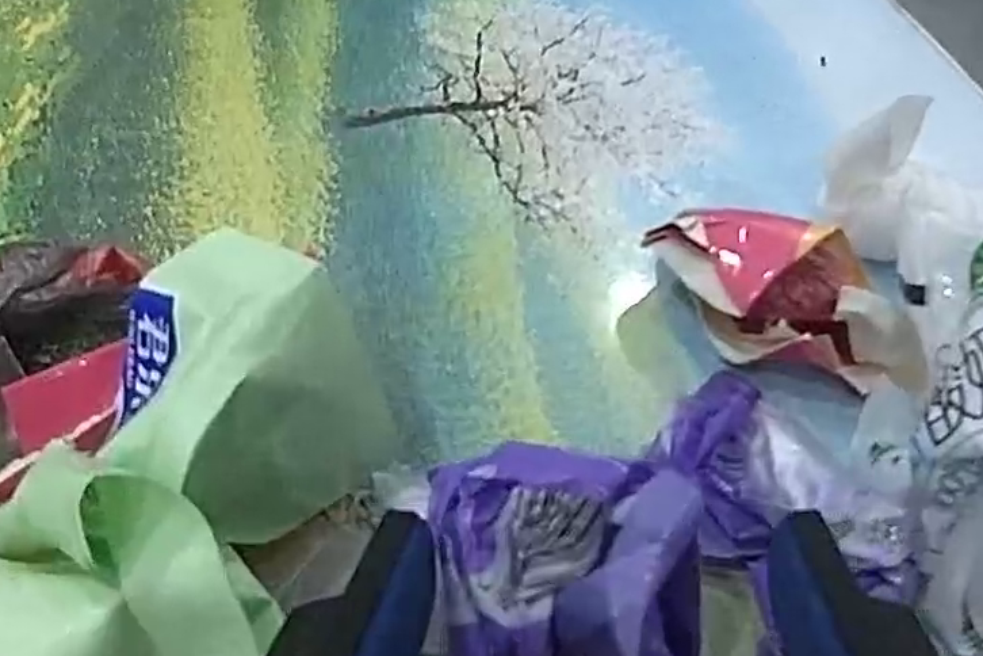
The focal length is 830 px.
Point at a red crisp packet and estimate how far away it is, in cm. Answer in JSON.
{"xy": [784, 288], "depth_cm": 18.0}
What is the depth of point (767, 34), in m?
0.311
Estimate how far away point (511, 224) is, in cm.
21.6
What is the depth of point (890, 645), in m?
0.083
